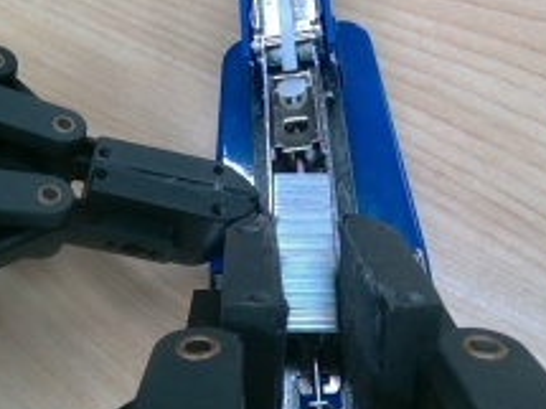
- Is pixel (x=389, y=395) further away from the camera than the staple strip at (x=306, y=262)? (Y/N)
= N
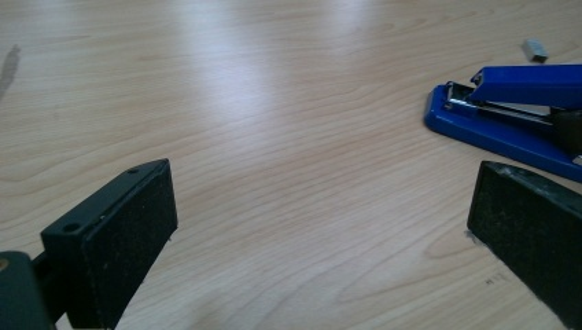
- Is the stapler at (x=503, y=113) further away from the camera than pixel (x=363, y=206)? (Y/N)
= Y
